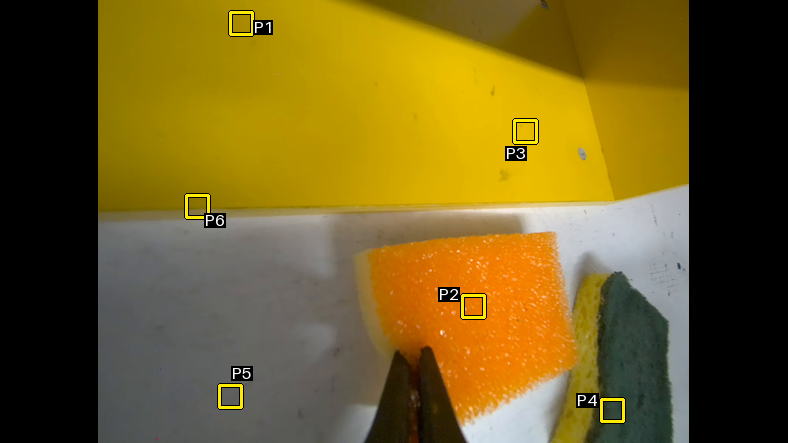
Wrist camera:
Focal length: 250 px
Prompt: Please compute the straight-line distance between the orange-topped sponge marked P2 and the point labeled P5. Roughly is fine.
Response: roughly 95 millimetres

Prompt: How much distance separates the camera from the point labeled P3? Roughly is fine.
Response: roughly 159 millimetres

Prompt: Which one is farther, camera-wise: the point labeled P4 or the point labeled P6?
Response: the point labeled P4

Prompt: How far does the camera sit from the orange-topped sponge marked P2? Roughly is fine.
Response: roughly 107 millimetres

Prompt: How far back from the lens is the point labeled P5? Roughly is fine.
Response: roughly 92 millimetres

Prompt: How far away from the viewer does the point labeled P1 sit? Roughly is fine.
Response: roughly 104 millimetres

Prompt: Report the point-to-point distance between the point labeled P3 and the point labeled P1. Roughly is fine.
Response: roughly 160 millimetres

